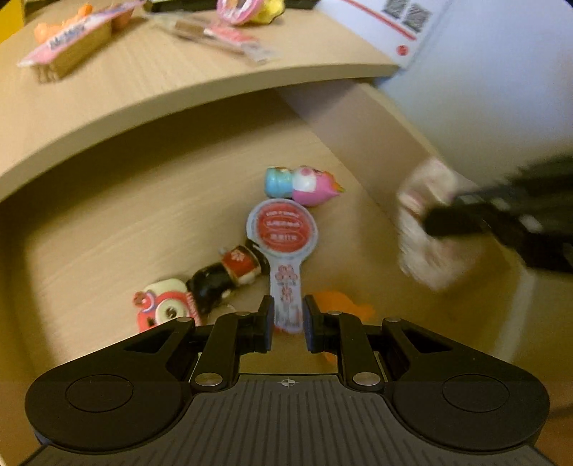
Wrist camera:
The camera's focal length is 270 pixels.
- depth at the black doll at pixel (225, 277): 20.8 centimetres
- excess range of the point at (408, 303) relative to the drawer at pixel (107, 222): 5.0 centimetres
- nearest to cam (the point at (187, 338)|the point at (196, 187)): The point at (187, 338)
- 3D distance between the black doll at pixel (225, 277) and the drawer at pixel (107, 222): 13.5 centimetres
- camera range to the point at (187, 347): 7.7 centimetres
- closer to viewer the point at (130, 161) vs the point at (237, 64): The point at (237, 64)
